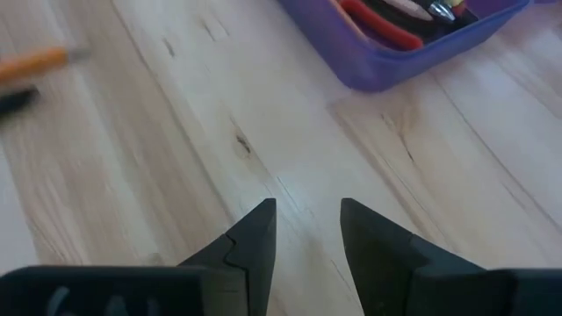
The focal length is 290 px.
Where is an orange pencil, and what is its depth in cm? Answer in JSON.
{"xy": [26, 66], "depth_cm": 15.1}
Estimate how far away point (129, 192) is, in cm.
13.5
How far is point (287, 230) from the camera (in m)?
0.137
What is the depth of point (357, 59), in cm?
14.5
